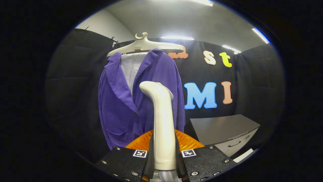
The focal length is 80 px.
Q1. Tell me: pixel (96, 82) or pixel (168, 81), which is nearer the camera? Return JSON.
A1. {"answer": "pixel (168, 81)"}

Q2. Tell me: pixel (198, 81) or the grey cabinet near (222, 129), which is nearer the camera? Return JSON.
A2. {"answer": "grey cabinet near (222, 129)"}

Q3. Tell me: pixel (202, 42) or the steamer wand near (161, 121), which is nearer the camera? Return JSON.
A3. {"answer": "steamer wand near (161, 121)"}

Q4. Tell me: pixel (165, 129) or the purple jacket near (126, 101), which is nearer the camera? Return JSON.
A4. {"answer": "pixel (165, 129)"}

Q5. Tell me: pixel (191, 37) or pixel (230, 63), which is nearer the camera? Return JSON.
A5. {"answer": "pixel (230, 63)"}

